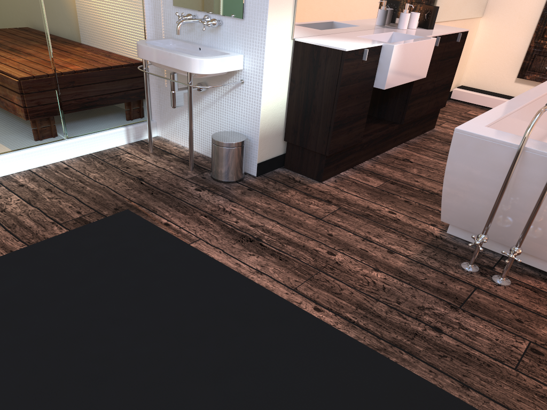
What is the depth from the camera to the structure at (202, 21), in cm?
277.4
